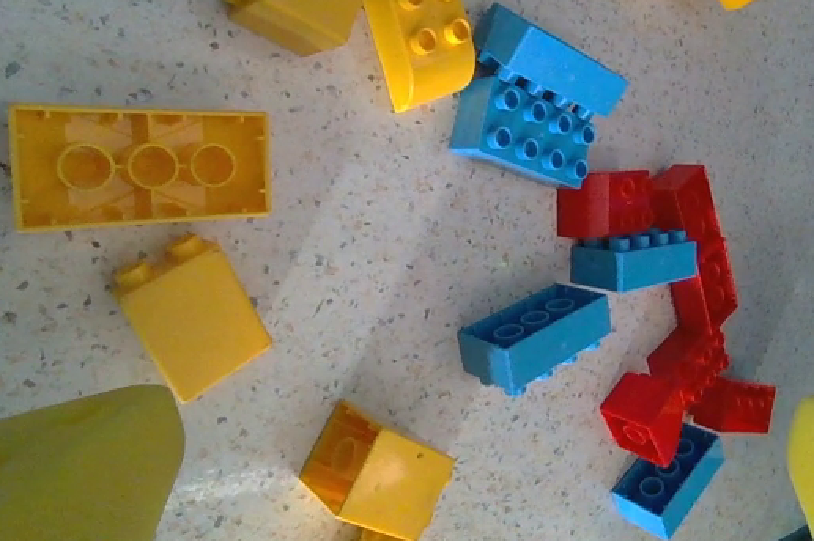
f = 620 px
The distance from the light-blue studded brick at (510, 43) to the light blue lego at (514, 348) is 12.0 centimeters.
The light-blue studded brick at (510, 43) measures 2.4 centimeters across.
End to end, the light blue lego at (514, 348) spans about 7.0 centimeters.
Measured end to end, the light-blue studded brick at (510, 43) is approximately 6.9 centimeters.
